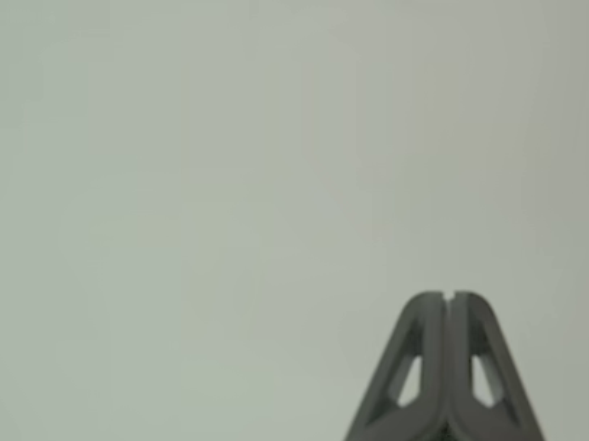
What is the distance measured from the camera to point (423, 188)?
669 mm

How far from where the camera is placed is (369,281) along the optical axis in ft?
2.36

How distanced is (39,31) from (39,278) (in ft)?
0.80

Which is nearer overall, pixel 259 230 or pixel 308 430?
pixel 259 230

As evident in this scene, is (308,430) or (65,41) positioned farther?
(308,430)

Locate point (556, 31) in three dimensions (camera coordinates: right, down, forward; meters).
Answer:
(0.223, -0.166, 0.592)

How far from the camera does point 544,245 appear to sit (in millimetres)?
677

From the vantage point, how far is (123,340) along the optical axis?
78.2cm

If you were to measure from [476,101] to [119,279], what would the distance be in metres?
0.39

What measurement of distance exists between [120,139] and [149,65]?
0.245 ft

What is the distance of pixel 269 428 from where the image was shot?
813 mm

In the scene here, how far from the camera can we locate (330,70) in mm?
634

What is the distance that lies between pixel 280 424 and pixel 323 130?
1.142 ft

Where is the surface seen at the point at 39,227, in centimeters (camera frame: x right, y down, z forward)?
(-23.6, 0.9, 73.6)

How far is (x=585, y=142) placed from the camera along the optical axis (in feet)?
2.06

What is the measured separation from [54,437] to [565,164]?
63.2 cm

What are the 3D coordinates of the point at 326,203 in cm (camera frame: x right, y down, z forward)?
(3.0, -1.7, 68.9)

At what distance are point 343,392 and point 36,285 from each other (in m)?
0.33

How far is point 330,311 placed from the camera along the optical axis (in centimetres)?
73.9

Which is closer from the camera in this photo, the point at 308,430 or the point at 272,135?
the point at 272,135

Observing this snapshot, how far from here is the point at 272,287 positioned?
735 millimetres
